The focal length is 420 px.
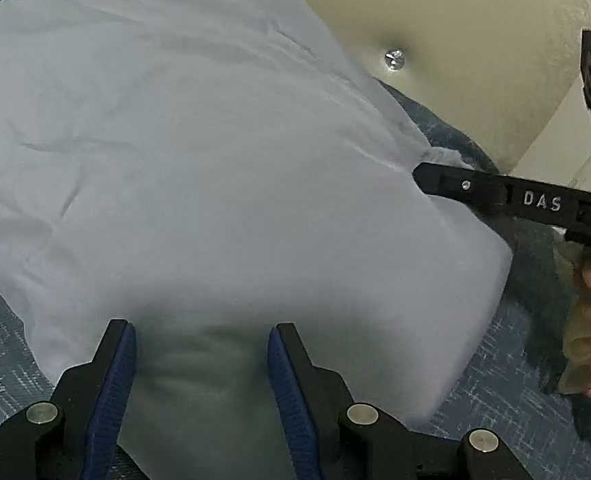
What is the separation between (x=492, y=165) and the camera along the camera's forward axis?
310 mm

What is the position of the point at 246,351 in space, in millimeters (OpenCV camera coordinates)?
(-14, 34, 124)

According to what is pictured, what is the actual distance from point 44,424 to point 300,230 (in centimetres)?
10.4

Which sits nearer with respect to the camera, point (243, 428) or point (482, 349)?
point (243, 428)

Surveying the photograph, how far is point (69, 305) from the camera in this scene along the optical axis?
11.9cm

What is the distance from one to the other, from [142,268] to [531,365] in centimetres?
22.3

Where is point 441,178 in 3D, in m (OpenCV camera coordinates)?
(0.065, -0.025, 0.175)

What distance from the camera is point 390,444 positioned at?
2.78 inches

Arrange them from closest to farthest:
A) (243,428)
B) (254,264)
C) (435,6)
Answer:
(243,428) < (254,264) < (435,6)

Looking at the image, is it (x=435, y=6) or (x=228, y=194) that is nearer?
(x=228, y=194)

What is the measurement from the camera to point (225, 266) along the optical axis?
0.133 metres

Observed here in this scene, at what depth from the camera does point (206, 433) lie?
0.115m

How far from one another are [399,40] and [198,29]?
192mm

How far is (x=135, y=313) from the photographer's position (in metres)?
0.122

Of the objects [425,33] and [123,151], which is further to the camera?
[425,33]

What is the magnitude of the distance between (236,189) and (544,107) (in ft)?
0.908

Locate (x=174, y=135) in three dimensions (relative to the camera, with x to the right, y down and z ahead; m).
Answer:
(-0.046, -0.041, 0.154)

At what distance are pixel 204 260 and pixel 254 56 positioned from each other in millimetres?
113

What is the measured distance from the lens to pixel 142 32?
18.0 cm

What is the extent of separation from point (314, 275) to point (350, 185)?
4.2 cm

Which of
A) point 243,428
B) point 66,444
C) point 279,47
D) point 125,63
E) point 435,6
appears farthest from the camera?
point 435,6

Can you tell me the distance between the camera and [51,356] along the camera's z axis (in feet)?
0.377

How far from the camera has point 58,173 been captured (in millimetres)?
136
